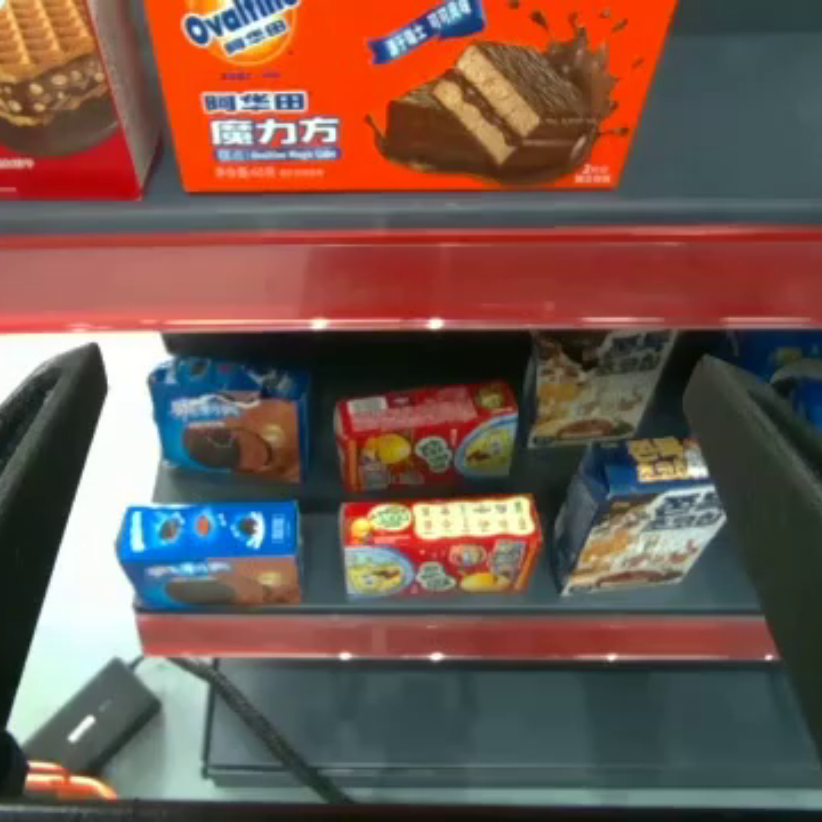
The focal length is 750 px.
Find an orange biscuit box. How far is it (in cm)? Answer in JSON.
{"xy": [398, 94], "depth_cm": 25.6}
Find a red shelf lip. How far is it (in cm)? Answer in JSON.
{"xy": [638, 275], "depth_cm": 28.2}
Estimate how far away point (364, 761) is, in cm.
93.1
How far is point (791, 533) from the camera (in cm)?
9.6
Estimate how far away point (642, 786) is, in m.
0.938
